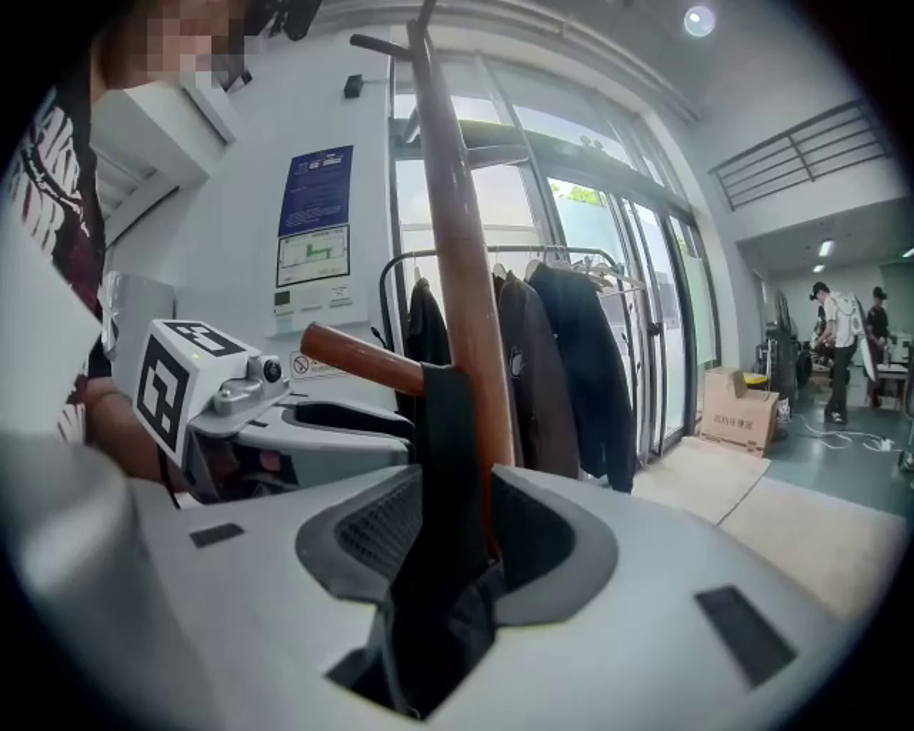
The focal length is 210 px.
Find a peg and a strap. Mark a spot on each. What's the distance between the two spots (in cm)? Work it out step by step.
Peg: at (357, 356), depth ≈ 9.5 cm
Strap: at (447, 430), depth ≈ 10.8 cm
Offset across the image ≈ 5.6 cm
Depth offset = 10.8 − 9.5 = 1.3 cm
Total distance = √(offset across the image² + depth offset²) = √(5.6² + 1.3²) = 5.7 cm
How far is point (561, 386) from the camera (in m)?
0.547
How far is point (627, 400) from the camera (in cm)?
48.8
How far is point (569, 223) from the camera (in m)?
1.242
